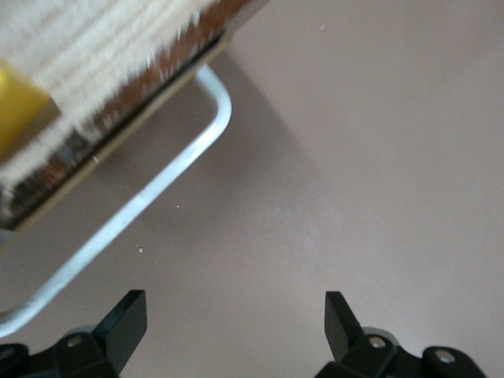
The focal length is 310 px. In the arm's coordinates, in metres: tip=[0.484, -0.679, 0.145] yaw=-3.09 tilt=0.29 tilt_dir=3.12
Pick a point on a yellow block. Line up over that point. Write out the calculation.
Yellow block: pixel (21, 98)
Going straight down, the gripper lands at: (202, 240)
Offset right in the picture: about -0.095 m
Offset up in the picture: about 0.109 m
Picture right, in the arm's axes = (cos(yaw), sin(yaw)) = (cos(-3.09), sin(-3.09)) = (-0.999, -0.052)
Picture up, in the arm's axes = (-sin(yaw), cos(yaw)) = (0.052, -0.999)
Move = offset right * picture right + offset up * picture up = -0.095 * (-0.999, -0.052) + 0.109 * (0.052, -0.999) = (0.101, -0.104) m
Goal = tip + move = (0.484, -0.679) + (0.101, -0.104) = (0.585, -0.783) m
Length of the move = sqrt(0.101^2 + (-0.104)^2) = 0.145 m
Already lined up (within 0.02 m)? 0.145 >= 0.02, so no
